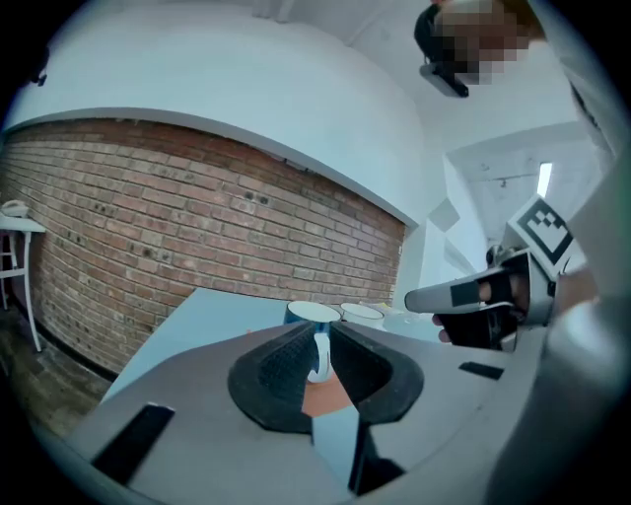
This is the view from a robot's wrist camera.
**Question:** Where along the depth axis is the spot at pixel (448, 284), counting from the camera?
**Answer:** about 11.2 cm

**Question:** I need to know: is the spot at pixel (265, 203) over 90 cm from the camera?
**Answer:** no

**Question:** Roughly how far is the spot at pixel (242, 174) from the spot at pixel (374, 213) in the actual scene?
**Answer:** about 80.6 cm

**Question:** distance camera the spot at pixel (349, 212)
**Answer:** about 85.1 cm

